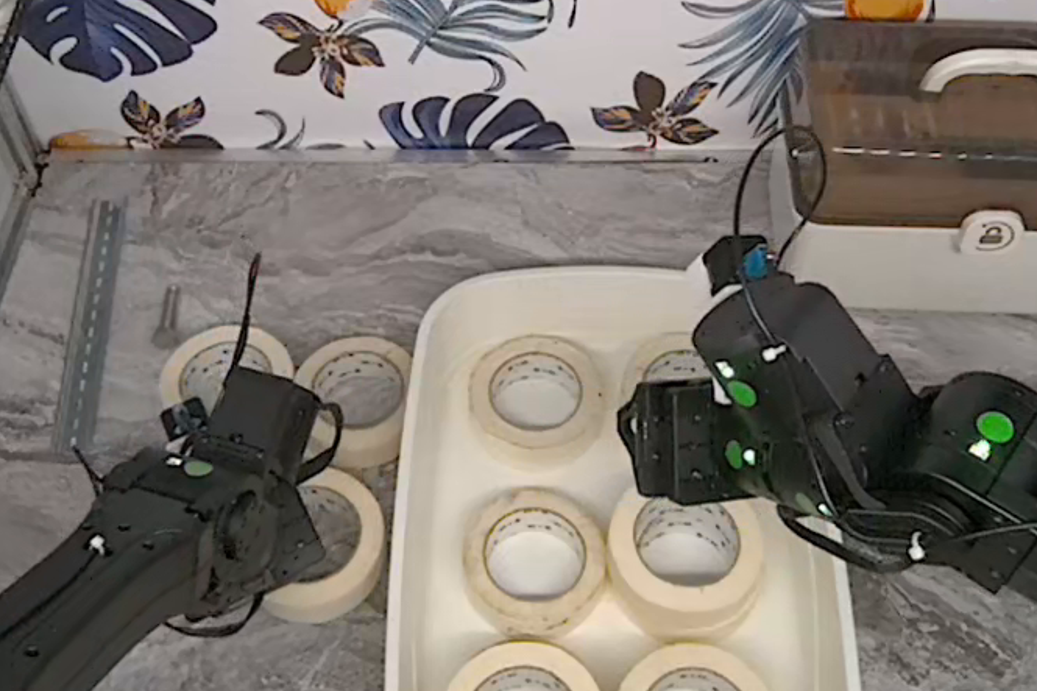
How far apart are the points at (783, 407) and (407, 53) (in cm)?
73.2
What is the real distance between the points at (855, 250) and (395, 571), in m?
0.49
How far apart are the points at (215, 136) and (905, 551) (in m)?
0.95
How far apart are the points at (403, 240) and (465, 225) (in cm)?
6.7
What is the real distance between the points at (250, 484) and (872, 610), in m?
0.53
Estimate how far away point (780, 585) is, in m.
0.93
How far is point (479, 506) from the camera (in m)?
0.95
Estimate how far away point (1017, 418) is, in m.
0.50
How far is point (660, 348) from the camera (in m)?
1.03
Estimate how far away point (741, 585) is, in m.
0.86
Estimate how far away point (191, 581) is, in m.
0.60
